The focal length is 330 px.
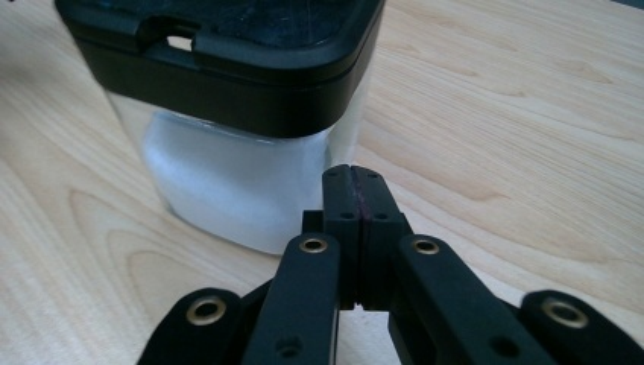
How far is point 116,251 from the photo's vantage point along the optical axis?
12.8 centimetres

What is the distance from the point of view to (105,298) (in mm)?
116

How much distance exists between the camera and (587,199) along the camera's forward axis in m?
0.162

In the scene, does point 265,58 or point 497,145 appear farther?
point 497,145

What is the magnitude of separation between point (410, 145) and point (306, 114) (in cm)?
11.5

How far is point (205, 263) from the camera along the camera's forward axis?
0.418 ft

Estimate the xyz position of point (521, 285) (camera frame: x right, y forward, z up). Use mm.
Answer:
(80, 131, -41)

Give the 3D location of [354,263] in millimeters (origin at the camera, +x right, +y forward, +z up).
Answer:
(8, 80, -20)

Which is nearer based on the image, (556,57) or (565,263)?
(565,263)

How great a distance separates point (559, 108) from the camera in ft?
0.685

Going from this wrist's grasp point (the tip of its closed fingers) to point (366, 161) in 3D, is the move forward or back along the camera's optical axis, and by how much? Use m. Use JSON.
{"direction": "forward", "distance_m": 0.056}

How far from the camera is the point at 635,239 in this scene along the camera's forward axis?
149 mm

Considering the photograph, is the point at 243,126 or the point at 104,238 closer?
the point at 243,126

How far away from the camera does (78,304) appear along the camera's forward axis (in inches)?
4.51

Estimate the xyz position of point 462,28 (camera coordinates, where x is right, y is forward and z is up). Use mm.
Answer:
(116, 270, 127)

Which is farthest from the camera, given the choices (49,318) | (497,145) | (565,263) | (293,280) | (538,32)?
(538,32)

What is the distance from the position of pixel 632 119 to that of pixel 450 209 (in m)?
0.155

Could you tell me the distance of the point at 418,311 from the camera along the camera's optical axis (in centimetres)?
6.1

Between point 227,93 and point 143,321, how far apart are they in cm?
8.9

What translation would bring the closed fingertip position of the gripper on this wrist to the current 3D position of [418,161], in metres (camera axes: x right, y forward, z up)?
(0.041, 0.058, 0.017)

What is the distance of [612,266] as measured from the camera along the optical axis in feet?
0.458

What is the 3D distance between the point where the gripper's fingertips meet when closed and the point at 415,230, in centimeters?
4.7

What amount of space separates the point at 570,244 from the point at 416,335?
0.398 ft

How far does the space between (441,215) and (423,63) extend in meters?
0.129

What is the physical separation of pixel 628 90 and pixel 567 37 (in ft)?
0.241

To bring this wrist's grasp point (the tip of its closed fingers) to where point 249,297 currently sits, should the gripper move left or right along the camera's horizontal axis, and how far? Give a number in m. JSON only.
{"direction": "left", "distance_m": 0.023}

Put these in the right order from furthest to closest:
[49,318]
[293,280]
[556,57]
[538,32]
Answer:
[538,32], [556,57], [49,318], [293,280]
